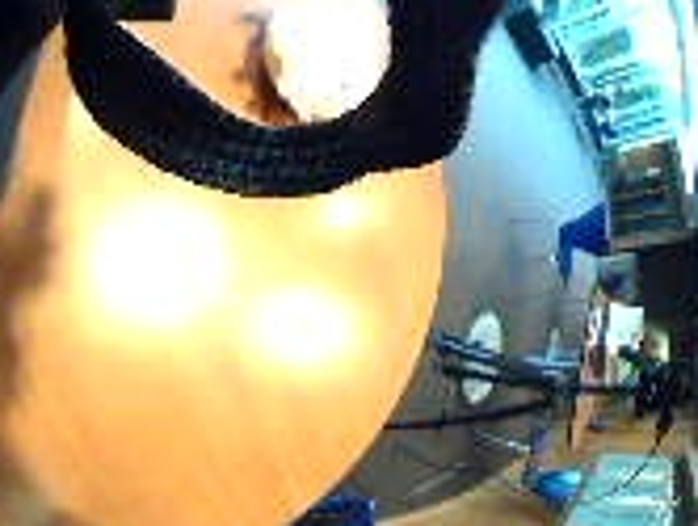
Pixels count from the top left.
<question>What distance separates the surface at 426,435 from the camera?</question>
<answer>177.0 centimetres.</answer>
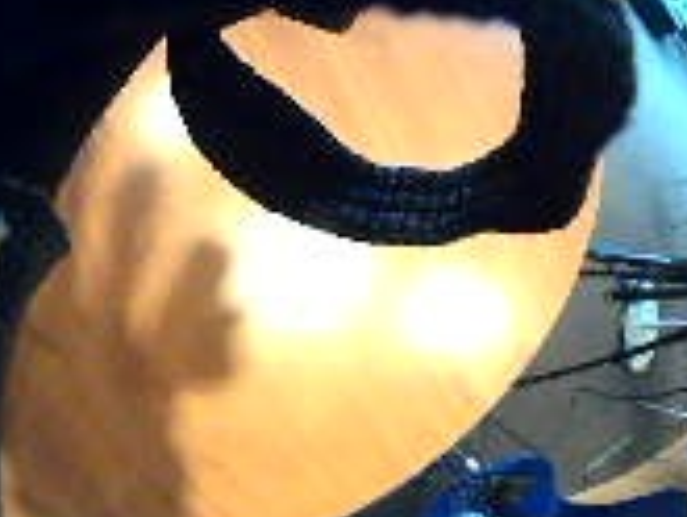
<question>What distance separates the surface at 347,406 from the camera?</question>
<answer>18.2 centimetres.</answer>
